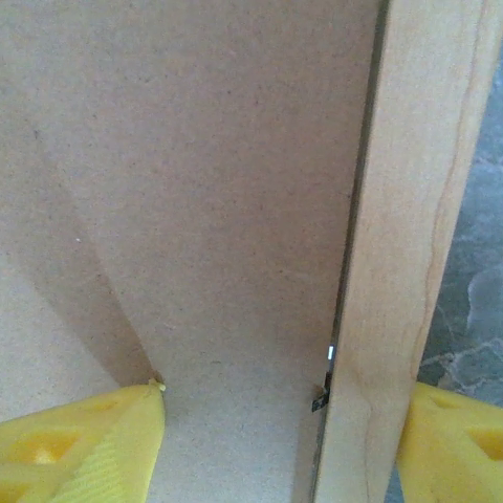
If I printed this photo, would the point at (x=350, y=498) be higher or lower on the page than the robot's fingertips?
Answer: Lower.
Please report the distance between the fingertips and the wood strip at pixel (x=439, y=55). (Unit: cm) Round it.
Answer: Roughly 8 centimeters.
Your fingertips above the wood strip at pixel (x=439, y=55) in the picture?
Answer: No.
